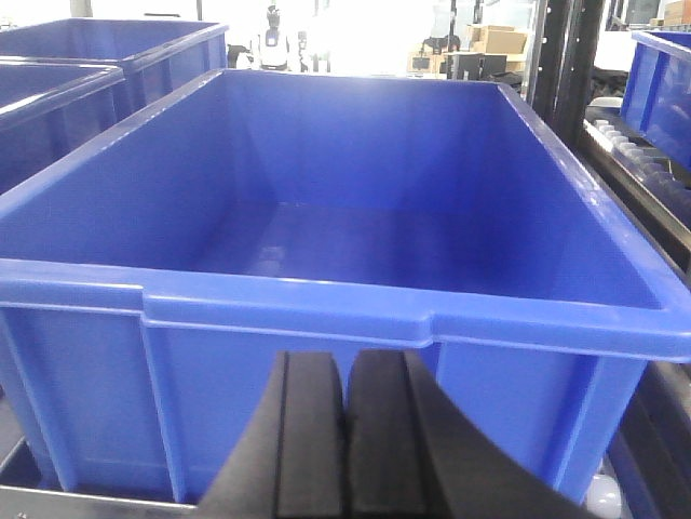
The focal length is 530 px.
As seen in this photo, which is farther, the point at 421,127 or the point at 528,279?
the point at 421,127

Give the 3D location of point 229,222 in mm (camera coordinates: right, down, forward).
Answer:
(-141, -26, 653)

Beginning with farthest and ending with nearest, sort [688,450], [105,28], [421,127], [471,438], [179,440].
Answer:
[105,28] > [421,127] > [688,450] > [179,440] > [471,438]

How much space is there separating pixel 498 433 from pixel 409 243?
0.361 meters

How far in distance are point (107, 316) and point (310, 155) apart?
1.508ft

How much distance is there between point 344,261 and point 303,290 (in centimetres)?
33.8

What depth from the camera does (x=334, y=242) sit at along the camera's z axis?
2.029 ft

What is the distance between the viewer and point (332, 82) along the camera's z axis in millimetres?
648

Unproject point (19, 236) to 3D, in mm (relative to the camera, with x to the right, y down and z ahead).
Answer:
(-182, -4, 302)

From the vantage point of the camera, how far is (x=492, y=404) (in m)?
0.263

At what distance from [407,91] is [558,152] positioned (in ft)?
0.909

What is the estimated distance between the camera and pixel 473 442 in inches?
3.13

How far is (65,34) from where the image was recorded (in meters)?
1.052

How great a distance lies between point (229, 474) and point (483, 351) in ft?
0.621

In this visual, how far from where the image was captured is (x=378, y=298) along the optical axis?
0.788 feet

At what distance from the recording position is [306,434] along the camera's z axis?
0.083 m

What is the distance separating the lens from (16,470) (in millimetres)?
329

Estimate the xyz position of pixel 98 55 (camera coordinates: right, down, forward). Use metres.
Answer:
(-0.492, -0.376, 1.078)

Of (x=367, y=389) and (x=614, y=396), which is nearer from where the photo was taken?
(x=367, y=389)

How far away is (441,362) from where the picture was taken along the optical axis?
249mm

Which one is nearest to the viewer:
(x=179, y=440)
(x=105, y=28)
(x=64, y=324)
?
(x=64, y=324)

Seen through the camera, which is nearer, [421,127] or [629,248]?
[629,248]

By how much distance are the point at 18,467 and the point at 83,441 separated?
67 millimetres
